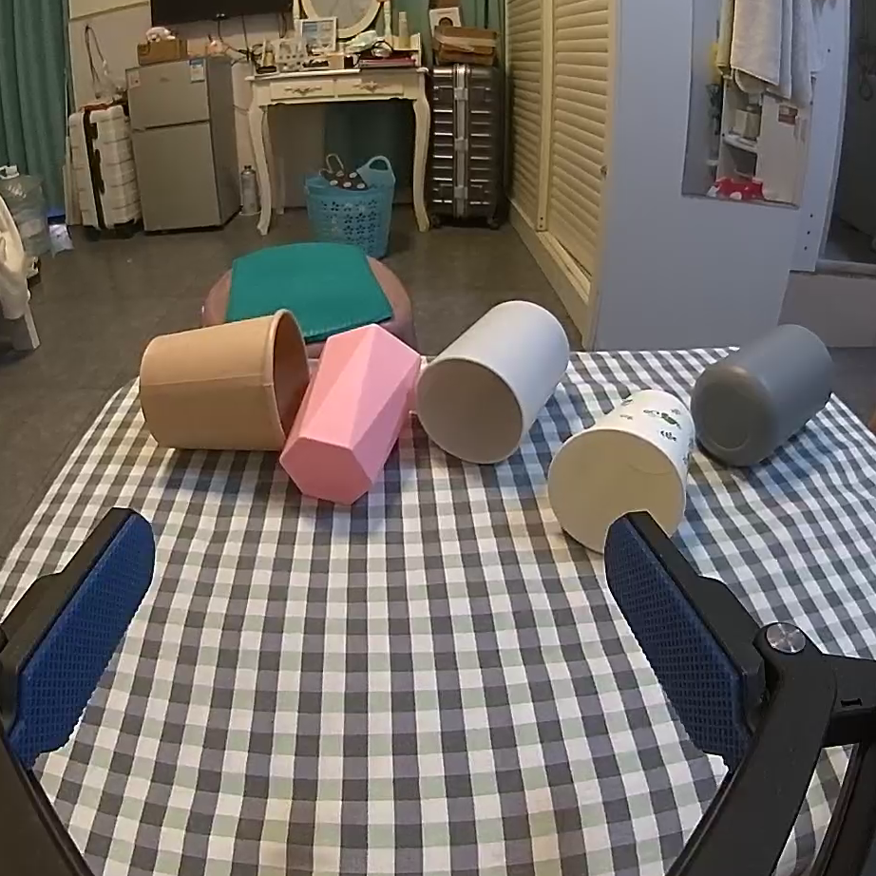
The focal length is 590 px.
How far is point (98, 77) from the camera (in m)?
2.60
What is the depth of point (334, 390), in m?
0.32
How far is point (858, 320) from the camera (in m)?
1.41
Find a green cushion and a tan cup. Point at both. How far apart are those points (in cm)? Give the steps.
Green cushion: pixel (328, 283), depth ≈ 71.8 cm
Tan cup: pixel (227, 386), depth ≈ 31.5 cm
Difference in the image plane ≈ 10.7 cm
Depth difference = 71.8 − 31.5 = 40.3 cm
Straight-line distance = √(difference in the image plane² + depth difference²) = √(10.7² + 40.3²) = 41.7 cm
